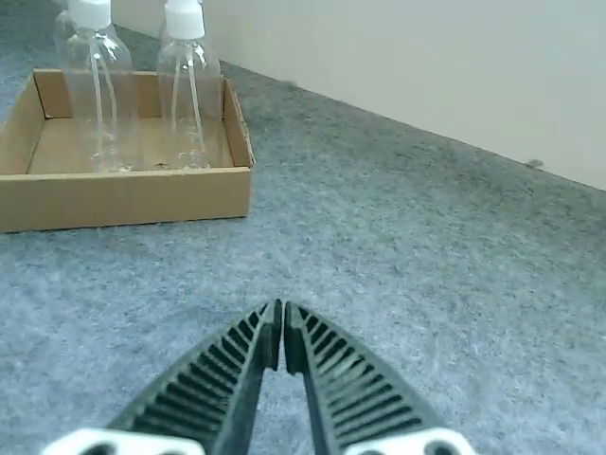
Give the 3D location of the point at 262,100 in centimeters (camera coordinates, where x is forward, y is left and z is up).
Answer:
(43.9, 5.2, 13.1)

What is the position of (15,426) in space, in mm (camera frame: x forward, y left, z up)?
(181, 127, -84)

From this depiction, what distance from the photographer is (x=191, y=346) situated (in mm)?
221

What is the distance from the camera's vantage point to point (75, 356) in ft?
0.683

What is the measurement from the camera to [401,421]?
0.082 m

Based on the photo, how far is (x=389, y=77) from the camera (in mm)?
427

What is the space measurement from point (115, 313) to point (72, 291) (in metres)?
0.029

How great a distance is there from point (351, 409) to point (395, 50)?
0.391m

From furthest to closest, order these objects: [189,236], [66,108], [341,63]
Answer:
[341,63] → [66,108] → [189,236]

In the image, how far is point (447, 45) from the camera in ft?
1.275

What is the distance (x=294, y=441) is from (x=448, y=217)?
0.210 metres

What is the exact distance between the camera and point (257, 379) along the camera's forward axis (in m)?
0.107

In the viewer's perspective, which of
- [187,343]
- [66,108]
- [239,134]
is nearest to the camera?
[187,343]

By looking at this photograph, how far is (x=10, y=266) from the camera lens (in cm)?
24.2

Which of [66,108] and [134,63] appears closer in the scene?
[66,108]

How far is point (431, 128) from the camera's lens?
0.435m

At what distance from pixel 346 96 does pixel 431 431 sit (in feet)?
1.377

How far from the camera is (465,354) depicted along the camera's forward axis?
9.47 inches

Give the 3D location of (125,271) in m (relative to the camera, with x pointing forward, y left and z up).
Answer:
(0.251, 0.111, -0.026)

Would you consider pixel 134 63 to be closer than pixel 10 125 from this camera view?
No

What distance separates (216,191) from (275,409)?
141 millimetres

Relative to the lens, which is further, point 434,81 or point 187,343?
point 434,81

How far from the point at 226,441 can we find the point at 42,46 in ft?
1.743
